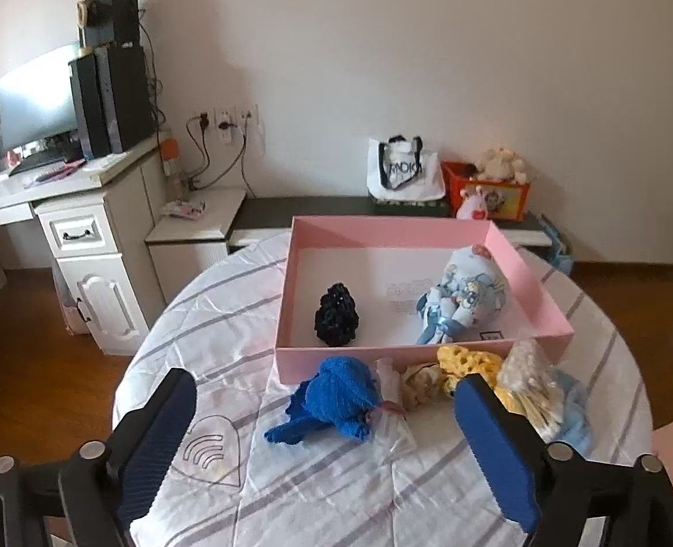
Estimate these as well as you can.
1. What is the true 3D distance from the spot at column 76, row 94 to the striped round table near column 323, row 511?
Looks like 1.43 metres.
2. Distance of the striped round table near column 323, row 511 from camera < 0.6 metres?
Yes.
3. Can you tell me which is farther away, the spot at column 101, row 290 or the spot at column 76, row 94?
The spot at column 101, row 290 is farther.
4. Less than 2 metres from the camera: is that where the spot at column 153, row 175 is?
Yes.
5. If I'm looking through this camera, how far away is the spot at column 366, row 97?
1.41 metres, roughly.
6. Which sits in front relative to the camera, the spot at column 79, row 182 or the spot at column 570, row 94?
Should be the spot at column 79, row 182.
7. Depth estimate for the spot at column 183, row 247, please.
Looks like 1.30 metres.
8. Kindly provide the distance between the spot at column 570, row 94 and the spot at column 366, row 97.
They're about 1.04 metres apart.
